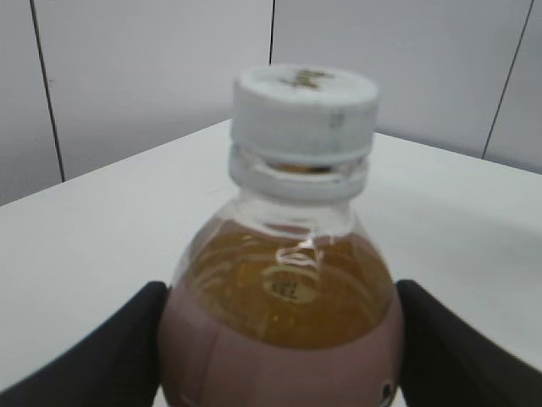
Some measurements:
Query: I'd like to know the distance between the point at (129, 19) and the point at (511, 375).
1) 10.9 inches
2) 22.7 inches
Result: 2
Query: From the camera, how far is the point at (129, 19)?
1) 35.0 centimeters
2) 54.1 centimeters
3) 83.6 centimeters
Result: 2
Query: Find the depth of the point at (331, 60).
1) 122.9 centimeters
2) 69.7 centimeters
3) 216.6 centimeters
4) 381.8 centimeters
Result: 2
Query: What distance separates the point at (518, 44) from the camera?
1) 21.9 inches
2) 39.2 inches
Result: 1
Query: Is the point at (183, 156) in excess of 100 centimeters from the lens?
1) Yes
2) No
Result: 2
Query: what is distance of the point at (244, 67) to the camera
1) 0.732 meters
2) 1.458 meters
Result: 1
